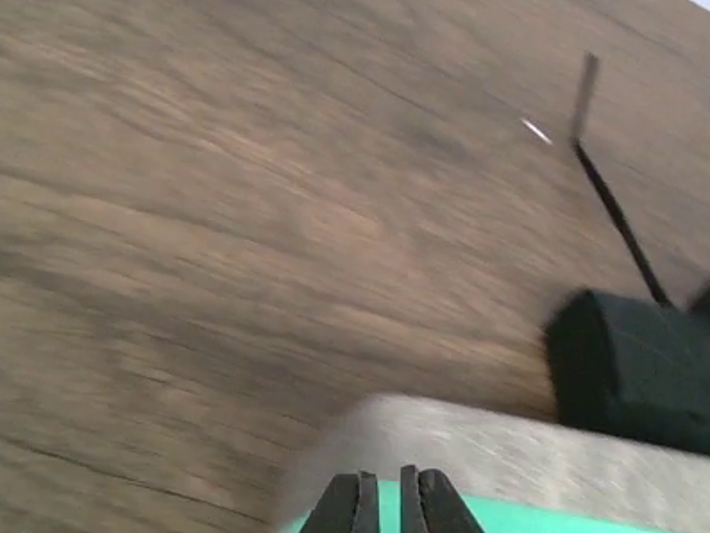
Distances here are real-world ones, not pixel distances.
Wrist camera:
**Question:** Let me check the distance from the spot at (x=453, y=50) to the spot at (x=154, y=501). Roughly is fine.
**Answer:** 25 cm.

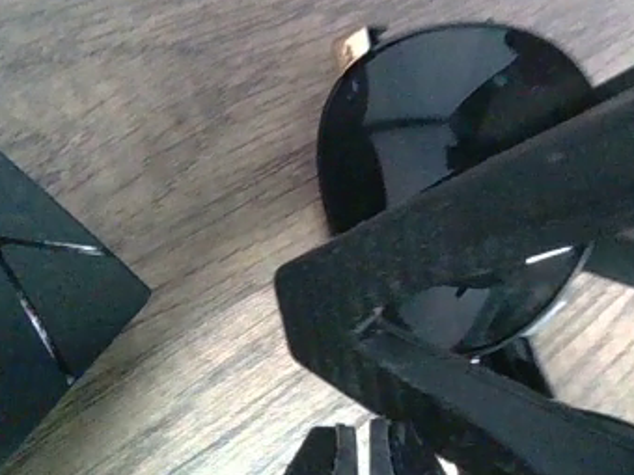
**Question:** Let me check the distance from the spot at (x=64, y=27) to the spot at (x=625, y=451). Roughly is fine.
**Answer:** 11 cm.

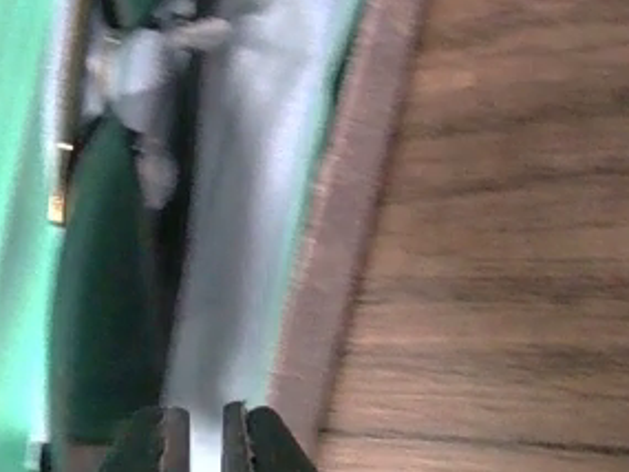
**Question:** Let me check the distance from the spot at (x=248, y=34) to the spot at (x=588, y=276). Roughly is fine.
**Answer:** 6 cm.

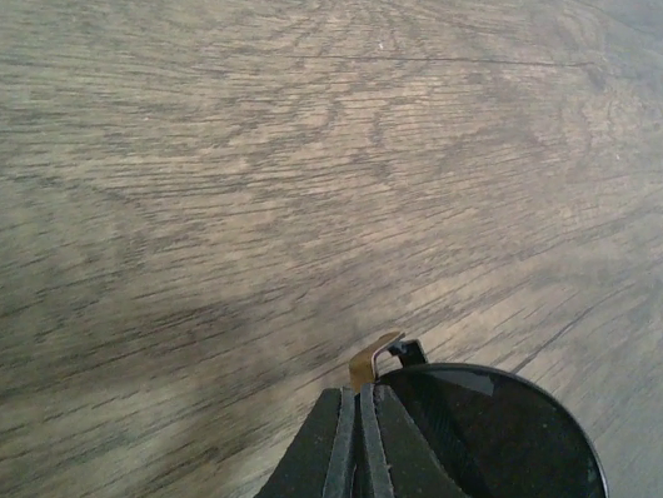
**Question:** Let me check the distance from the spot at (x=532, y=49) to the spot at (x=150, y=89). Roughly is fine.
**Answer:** 19 cm.

